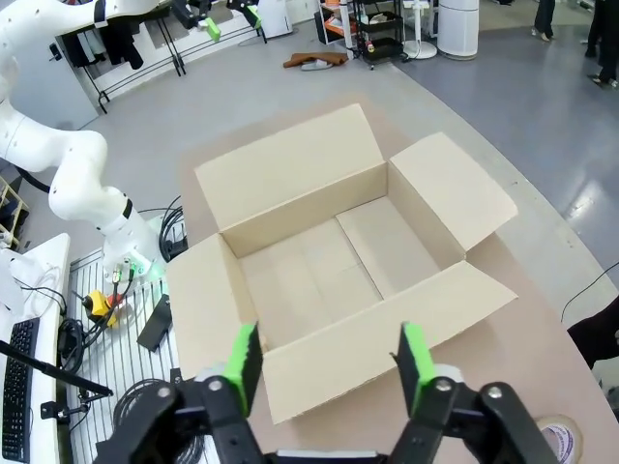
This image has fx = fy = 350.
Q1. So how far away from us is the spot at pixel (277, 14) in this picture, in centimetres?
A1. About 315.1 centimetres.

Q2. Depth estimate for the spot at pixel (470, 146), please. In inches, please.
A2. Estimated at 72.3 inches.

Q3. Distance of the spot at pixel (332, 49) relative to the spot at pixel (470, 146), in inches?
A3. It comes to 67.1 inches.

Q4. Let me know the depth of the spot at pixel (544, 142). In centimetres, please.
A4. Close to 170.7 centimetres.

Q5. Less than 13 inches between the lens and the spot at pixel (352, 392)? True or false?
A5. False

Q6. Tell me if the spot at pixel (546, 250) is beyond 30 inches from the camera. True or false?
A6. True

